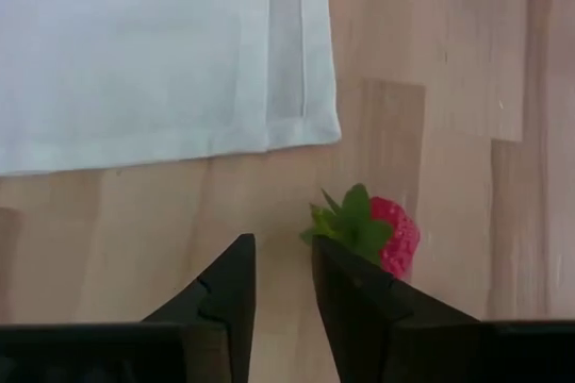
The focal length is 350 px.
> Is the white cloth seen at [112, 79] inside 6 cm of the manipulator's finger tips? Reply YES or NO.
NO.
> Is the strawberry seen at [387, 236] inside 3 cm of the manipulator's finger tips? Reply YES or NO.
NO.
